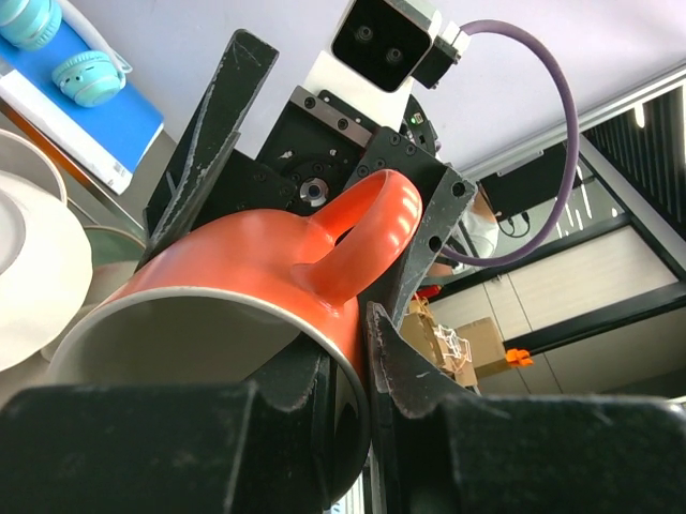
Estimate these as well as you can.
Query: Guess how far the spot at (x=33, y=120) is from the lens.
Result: Its depth is about 53.9 centimeters.
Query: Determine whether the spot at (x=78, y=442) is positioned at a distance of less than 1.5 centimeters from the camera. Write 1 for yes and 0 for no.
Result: 0
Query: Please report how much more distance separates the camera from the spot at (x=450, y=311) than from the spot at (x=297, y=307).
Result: 475.9 centimeters.
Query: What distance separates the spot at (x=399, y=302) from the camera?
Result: That's 18.8 centimeters.
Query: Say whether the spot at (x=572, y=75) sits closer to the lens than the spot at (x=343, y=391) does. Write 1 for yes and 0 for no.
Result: 0
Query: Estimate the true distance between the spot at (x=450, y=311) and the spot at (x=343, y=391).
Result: 491.9 centimeters
